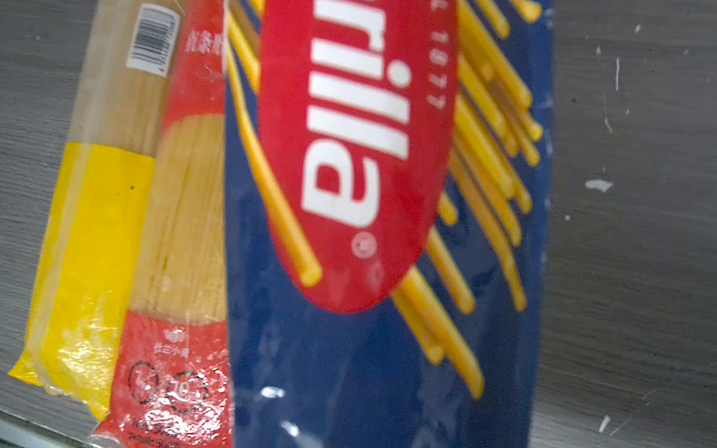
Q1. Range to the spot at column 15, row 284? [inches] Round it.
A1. Close to 12 inches.

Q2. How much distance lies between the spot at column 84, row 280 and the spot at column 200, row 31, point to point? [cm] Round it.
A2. Roughly 15 centimeters.

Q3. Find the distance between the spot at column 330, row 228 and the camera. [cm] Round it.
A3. It's 6 centimeters away.

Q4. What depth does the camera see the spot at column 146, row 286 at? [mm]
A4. I'd say 234 millimeters.

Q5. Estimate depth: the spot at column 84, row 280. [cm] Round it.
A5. Around 25 centimeters.

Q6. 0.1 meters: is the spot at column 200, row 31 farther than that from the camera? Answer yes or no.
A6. Yes.

